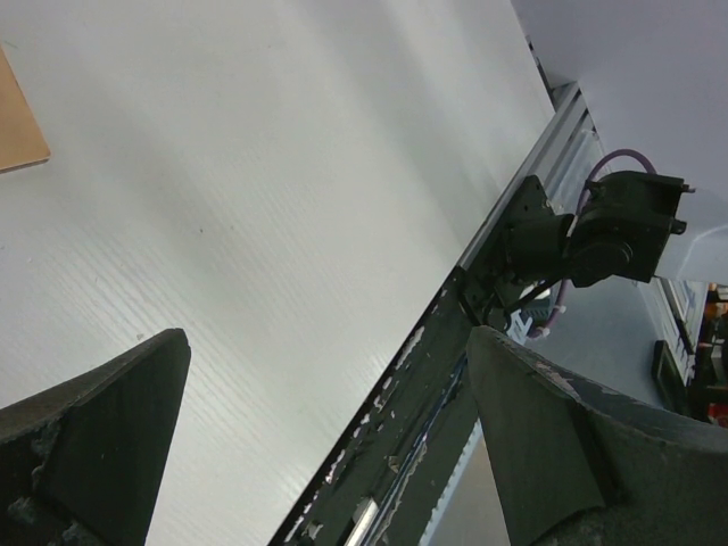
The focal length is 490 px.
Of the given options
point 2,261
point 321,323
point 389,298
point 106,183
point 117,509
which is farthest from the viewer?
point 389,298

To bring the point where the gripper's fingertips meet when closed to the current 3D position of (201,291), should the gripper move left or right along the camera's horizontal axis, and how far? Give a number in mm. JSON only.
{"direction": "left", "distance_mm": 83}

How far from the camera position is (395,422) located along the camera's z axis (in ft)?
1.26

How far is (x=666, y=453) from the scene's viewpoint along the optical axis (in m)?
0.06

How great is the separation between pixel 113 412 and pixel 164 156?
8.25 inches

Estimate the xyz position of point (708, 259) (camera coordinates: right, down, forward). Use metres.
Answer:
(0.261, -0.010, 0.388)

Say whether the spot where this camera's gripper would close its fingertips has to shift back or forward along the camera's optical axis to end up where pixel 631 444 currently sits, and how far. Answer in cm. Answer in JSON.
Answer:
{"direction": "back", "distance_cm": 7.7}

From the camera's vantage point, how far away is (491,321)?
0.47 metres

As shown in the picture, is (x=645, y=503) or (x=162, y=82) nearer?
(x=645, y=503)

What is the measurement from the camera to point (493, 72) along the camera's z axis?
52.8cm

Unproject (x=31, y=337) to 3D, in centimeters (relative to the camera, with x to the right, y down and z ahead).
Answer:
(-15.6, 3.0, 21.9)

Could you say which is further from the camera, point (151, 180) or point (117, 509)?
point (151, 180)

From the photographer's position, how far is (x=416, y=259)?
418 mm

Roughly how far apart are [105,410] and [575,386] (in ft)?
0.30

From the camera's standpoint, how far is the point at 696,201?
0.40 meters

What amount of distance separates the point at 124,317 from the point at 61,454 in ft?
0.63

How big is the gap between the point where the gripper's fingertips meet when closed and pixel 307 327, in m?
0.19

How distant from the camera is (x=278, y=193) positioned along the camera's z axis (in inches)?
12.72

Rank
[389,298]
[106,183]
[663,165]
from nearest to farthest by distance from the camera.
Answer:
1. [106,183]
2. [389,298]
3. [663,165]

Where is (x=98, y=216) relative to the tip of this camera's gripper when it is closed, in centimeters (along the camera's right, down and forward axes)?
(-12.5, -4.8, 9.5)

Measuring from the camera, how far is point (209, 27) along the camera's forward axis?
0.971 ft

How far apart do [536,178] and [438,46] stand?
0.19 meters

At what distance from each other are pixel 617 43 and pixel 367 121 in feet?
1.38

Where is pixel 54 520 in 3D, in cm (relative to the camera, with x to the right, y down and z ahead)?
(-4.8, 3.9, 7.3)

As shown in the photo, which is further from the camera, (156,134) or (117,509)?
(156,134)

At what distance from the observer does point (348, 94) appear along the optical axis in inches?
14.76

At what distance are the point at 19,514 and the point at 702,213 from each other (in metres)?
0.46
